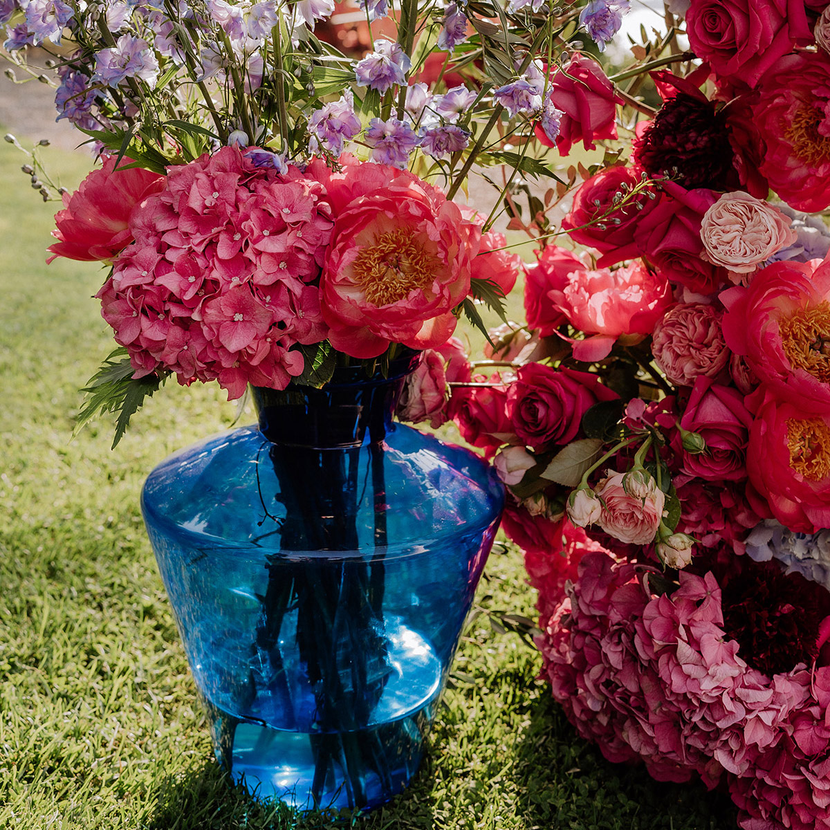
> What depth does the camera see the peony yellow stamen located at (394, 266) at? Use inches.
34.0
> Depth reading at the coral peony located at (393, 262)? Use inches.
34.0
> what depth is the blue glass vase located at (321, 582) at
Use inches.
38.3
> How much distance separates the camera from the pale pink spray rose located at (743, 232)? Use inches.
37.3
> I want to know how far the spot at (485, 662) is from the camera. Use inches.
51.3
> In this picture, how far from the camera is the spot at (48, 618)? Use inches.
51.8
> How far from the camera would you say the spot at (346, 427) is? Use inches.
39.1
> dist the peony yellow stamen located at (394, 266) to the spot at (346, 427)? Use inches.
6.9
